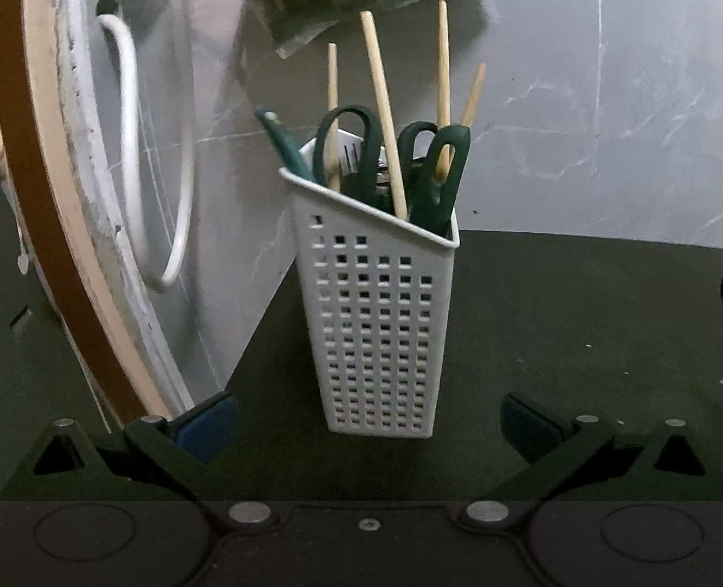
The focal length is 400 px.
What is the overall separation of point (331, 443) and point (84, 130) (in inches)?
18.24

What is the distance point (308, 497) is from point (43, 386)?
0.812m

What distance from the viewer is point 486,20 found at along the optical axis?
14.75 inches

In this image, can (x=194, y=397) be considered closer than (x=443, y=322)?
No

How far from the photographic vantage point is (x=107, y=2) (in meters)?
0.348

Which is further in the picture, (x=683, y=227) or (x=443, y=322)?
(x=683, y=227)

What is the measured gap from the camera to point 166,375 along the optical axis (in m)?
0.604

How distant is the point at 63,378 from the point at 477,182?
933 mm

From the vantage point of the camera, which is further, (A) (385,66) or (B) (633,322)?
(A) (385,66)

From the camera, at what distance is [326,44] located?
41.4 cm

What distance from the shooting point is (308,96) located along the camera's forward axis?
1.484 feet

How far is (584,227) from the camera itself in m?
0.494

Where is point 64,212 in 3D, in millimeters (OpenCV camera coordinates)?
(-385, -105, 415)

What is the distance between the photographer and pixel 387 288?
0.190 metres

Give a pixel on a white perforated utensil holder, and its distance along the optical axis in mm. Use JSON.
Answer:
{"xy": [376, 315], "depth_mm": 200}

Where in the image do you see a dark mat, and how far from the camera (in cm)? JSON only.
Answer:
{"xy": [582, 358], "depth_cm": 30.2}

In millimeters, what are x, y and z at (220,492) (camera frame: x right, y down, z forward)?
(-27, 37, 67)

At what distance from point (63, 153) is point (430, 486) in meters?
0.520

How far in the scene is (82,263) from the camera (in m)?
0.458
